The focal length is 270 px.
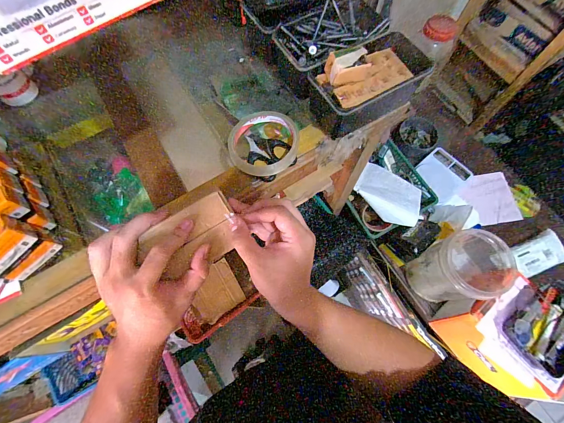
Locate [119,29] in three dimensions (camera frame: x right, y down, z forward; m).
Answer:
(-0.265, -0.297, 0.447)

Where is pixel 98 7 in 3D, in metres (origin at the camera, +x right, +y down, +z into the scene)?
(-0.090, -0.100, 0.135)

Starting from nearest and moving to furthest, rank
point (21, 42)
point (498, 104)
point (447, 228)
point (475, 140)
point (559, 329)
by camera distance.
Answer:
1. point (21, 42)
2. point (559, 329)
3. point (447, 228)
4. point (498, 104)
5. point (475, 140)

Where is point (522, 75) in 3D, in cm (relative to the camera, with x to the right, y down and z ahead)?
(91.2, -51.5, 104.0)

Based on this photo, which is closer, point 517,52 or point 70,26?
point 70,26

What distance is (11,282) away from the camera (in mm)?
297

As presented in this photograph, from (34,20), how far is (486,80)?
4.972ft

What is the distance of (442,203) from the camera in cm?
84.0

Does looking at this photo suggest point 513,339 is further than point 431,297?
No

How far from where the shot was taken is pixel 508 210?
31.56 inches

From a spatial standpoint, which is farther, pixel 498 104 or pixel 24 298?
pixel 498 104

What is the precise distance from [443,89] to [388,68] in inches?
49.82

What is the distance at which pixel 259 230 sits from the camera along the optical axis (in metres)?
0.300

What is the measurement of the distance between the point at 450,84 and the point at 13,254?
5.330 feet

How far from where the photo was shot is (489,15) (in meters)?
1.060

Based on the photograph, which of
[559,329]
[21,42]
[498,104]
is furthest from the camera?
[498,104]

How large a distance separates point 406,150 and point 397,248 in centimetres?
32.6

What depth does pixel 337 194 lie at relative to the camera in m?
0.677

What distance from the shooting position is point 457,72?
1.267 metres

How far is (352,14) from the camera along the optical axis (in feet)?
2.407

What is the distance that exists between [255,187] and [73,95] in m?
0.357

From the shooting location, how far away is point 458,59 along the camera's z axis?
4.027 feet

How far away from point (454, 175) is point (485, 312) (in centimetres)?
43.3
